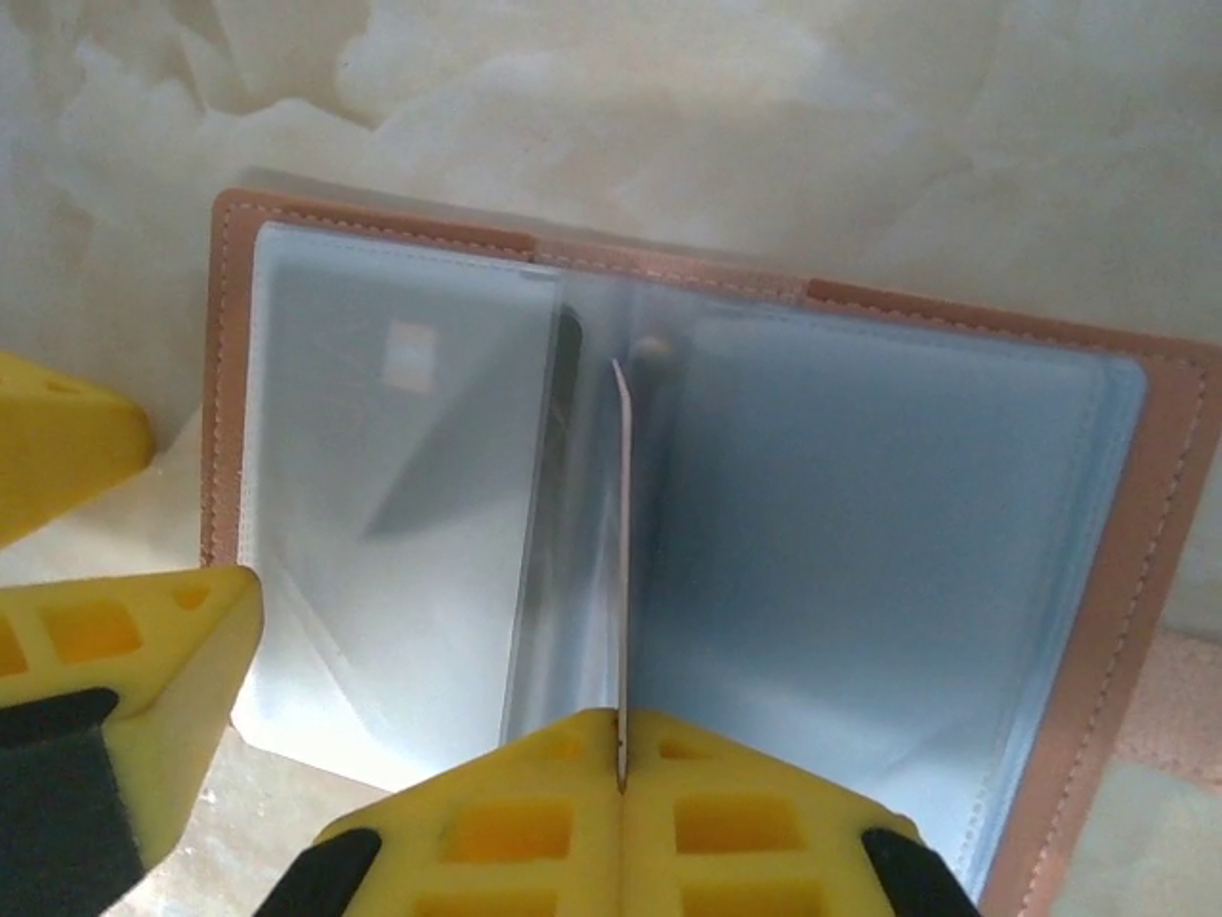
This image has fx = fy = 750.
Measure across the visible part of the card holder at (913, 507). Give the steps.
True span: about 16.7 cm
Opposite edges: (205, 474), (1148, 638)
Span in the image = sqrt((1148 - 205)^2 + (638 - 474)^2) = 957 px
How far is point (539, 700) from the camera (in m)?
0.135
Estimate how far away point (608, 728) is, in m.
0.084
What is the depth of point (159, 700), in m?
0.090
